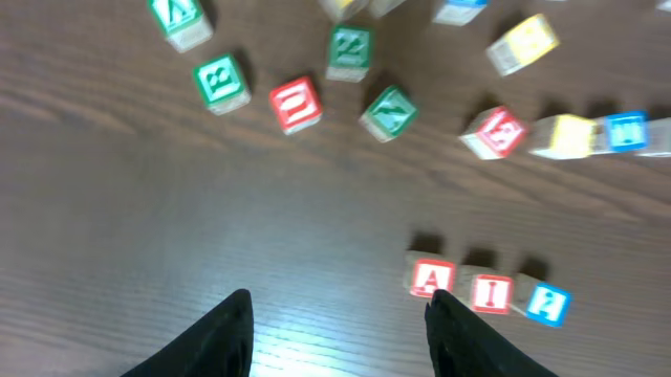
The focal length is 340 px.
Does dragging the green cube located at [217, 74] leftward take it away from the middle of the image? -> yes
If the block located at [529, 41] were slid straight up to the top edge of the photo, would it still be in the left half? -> no
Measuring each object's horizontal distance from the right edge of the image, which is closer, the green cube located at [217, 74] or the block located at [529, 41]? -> the block
